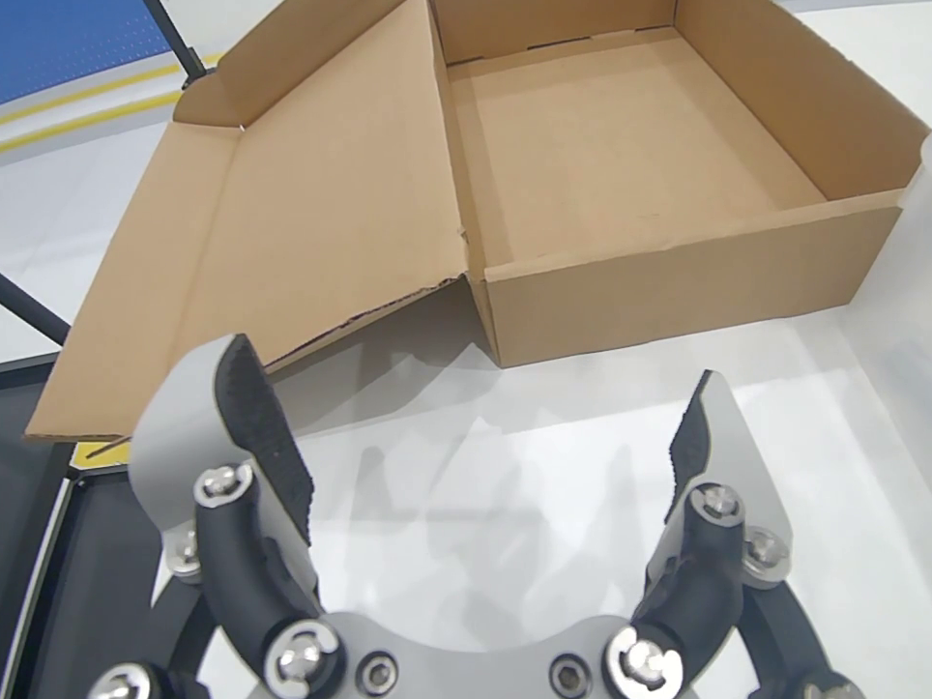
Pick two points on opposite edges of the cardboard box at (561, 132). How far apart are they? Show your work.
Physical size ~ 47.0 cm
Edge pixels: (127, 210), (867, 78)
Apparent size = sqrt((867 - 127)**2 + (210 - 78)**2) = 752 px
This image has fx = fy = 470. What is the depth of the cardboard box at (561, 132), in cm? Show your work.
Depth = focal length * physical size / apparent size = 470 * 47.0 / 752 = 29.4 cm
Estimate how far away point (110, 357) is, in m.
0.27
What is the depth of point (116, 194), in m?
1.14
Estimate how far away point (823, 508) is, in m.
0.17
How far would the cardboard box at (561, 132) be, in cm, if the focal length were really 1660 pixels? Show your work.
Depth = focal length * physical size / apparent size = 1660 * 47.0 / 752 = 103.8 cm
